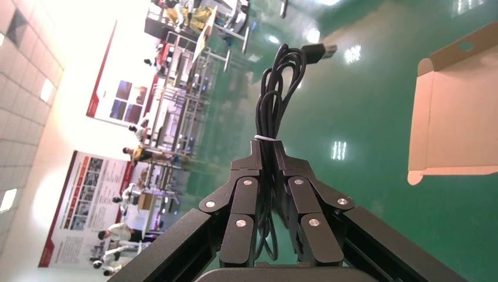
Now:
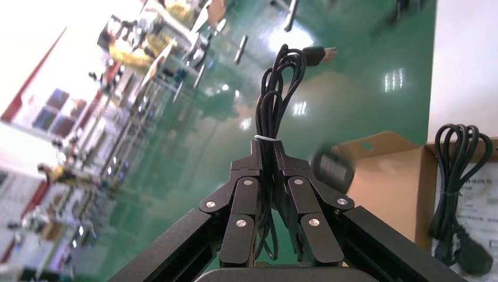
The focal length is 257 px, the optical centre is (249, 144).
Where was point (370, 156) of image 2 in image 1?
[469, 56]
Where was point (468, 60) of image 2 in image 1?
out of view
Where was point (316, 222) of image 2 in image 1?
on the gripper
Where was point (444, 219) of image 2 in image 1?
out of view
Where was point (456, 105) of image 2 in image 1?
out of view
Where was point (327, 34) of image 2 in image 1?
out of view
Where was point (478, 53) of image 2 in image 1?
out of view
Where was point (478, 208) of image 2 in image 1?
out of view
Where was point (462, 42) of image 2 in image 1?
out of view
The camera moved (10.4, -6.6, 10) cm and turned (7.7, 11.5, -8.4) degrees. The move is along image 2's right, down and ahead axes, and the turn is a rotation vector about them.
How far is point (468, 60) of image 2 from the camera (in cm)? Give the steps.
Match in image 1: out of view, so can't triangulate
Depth ≈ 46.4 cm
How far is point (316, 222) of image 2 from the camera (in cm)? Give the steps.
Match in image 1: it moves with the camera, so can't triangulate
Depth ≈ 9.4 cm
